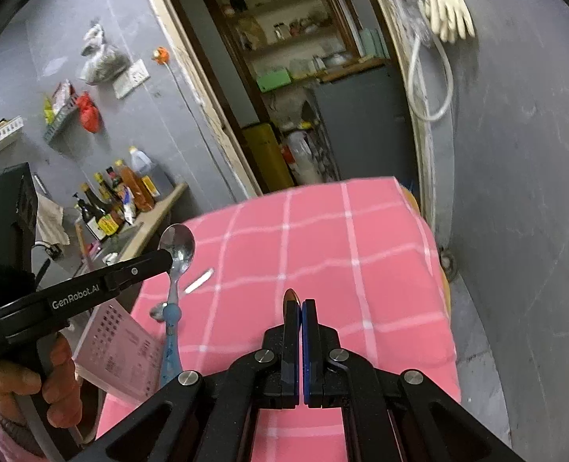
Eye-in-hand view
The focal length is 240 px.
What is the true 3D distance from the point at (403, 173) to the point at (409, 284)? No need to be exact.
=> I'd say 116 cm.
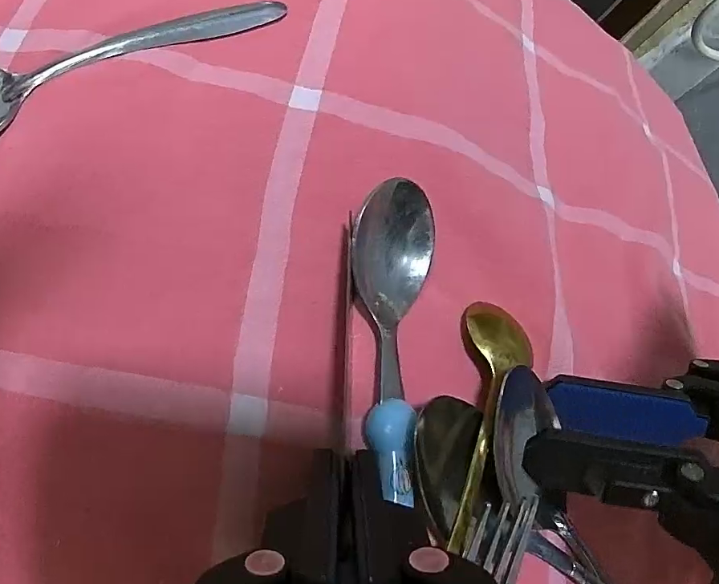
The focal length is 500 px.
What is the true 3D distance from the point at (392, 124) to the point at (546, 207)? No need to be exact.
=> I'd say 7 cm.
